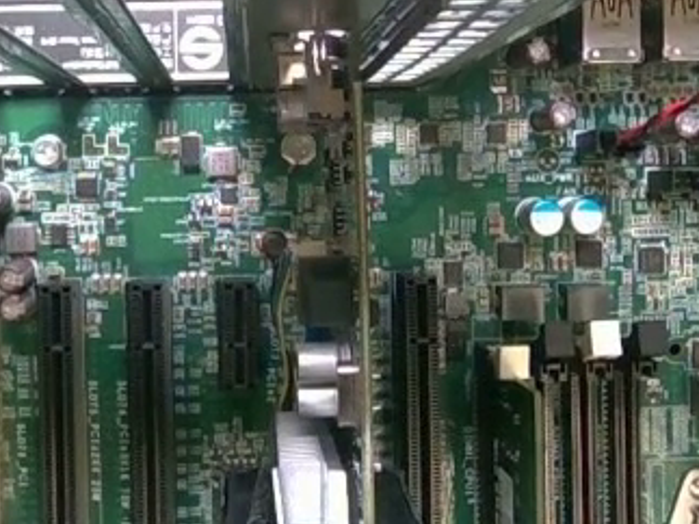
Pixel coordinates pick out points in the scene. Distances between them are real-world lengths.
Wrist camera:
| pixel (x=33, y=514)–pixel (x=126, y=390) distance | 3.6 cm. |
| pixel (x=150, y=321) depth estimate | 19.0 cm. |
| estimated depth of pixel (x=472, y=518) | 21.2 cm. |
| pixel (x=613, y=135) distance from viewpoint | 19.4 cm. |
| pixel (x=33, y=514) depth from viewpoint | 19.8 cm. |
| distance camera to pixel (x=304, y=3) | 10.5 cm. |
